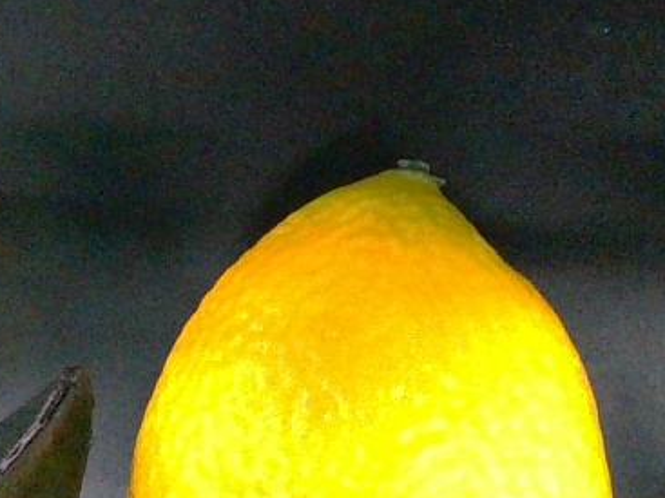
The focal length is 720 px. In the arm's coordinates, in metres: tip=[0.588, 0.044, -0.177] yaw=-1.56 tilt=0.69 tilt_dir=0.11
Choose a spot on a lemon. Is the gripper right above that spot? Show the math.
Lemon: pixel (370, 478)
Where the gripper would land: (377, 397)
Offset right in the image ≈ -0.001 m
Offset up in the image ≈ -0.007 m
Image right, in the arm's axes = (cos(yaw), sin(yaw)) = (cos(-1.56), sin(-1.56)) = (0.011, -1.000)
Image up, in the arm's axes = (-sin(yaw), cos(yaw)) = (1.000, 0.011)
Move = offset right × image right + offset up × image up = -0.001 × (0.011, -1.000) + (-0.007) × (1.000, 0.011) = (-0.007, 0.001) m
Target = tip + move = (0.588, 0.044) + (-0.007, 0.001) = (0.581, 0.045) m
Length of the move = √((-0.007)² + 0.001²) = 0.007 m
Lined up (within 0.02 m)? 0.007 < 0.02, so yes
